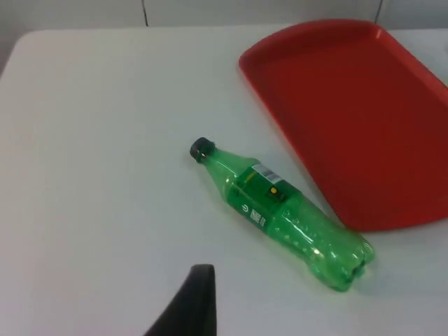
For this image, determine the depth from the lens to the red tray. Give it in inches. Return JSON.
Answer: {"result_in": 23.8}
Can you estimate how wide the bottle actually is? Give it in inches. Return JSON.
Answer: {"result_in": 2.3}
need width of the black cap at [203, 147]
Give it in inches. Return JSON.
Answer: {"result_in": 1.1}
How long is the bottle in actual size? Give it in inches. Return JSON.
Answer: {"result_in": 9.4}
